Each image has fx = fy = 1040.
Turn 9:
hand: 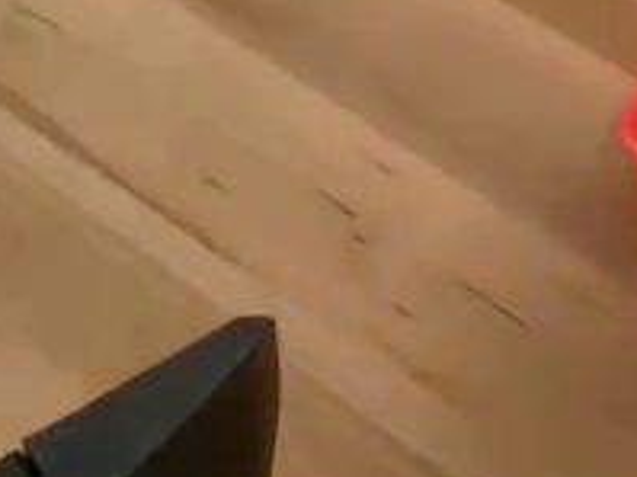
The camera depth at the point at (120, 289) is 264 mm.
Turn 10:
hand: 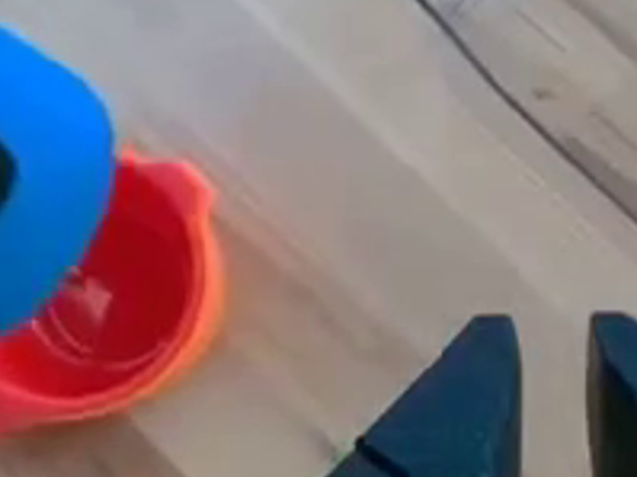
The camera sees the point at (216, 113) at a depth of 398 mm.
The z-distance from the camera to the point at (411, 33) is 393 mm.
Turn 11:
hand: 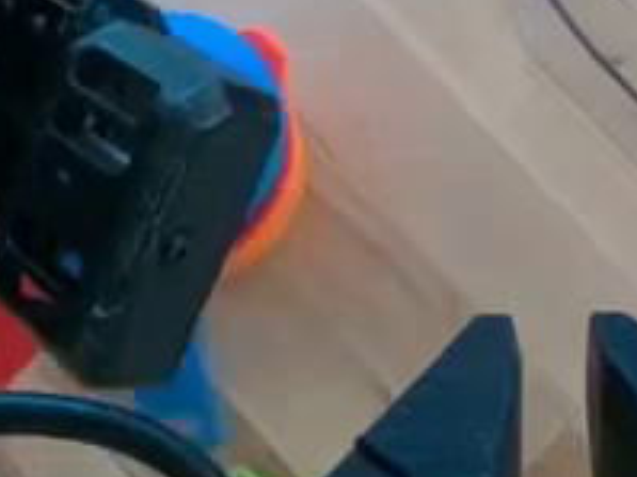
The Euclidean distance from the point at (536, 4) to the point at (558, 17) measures 10 mm.
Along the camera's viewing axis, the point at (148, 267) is 171 mm out.
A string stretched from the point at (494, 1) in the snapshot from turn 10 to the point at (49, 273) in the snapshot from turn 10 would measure 221 mm.
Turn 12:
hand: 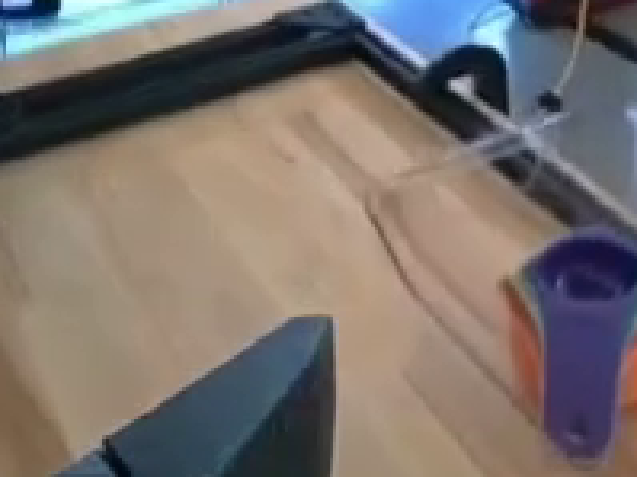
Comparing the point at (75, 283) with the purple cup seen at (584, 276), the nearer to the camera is the purple cup seen at (584, 276).
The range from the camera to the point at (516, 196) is 688 mm.
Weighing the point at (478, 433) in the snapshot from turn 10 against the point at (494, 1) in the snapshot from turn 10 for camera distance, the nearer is the point at (478, 433) in the snapshot from turn 10.
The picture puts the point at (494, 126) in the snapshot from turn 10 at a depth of 384 mm.
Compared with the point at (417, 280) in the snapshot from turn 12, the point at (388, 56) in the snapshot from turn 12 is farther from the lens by 211 mm.
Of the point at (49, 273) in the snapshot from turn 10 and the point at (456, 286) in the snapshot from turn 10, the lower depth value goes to the point at (49, 273) in the snapshot from turn 10.
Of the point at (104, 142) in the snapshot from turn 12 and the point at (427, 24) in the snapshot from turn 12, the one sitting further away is the point at (427, 24) in the snapshot from turn 12.
